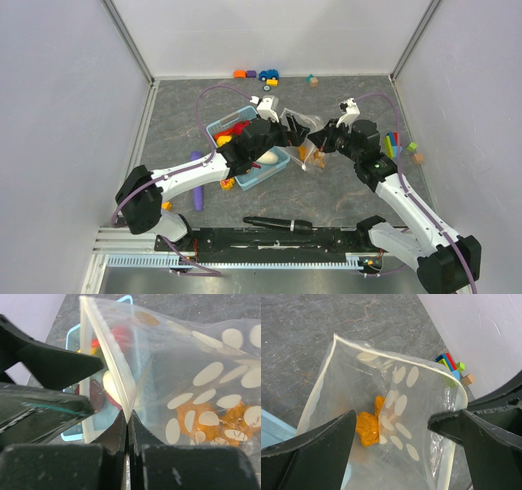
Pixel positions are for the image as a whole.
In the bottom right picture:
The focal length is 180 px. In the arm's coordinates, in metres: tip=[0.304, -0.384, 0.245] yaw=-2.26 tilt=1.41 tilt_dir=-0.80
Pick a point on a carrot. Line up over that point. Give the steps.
Carrot: pixel (367, 429)
Where the gripper would land: (338, 453)
Error right in the picture ≈ 0.035 m
Error up in the picture ≈ 0.041 m
Picture right, in the arm's axes = (cos(yaw), sin(yaw)) = (cos(-2.26), sin(-2.26)) = (-0.636, -0.772)
Picture up, in the arm's axes = (-sin(yaw), cos(yaw)) = (0.772, -0.636)
Move = error right × picture right + error up × picture up = 0.035 × (-0.636, -0.772) + 0.041 × (0.772, -0.636) = (0.009, -0.053) m
New position = tip + move = (0.304, -0.384) + (0.009, -0.053) = (0.313, -0.437) m
Length of the move = √(0.009² + (-0.053)²) = 0.054 m
Already lined up (within 0.02 m)? 0.054 ≥ 0.02, so no
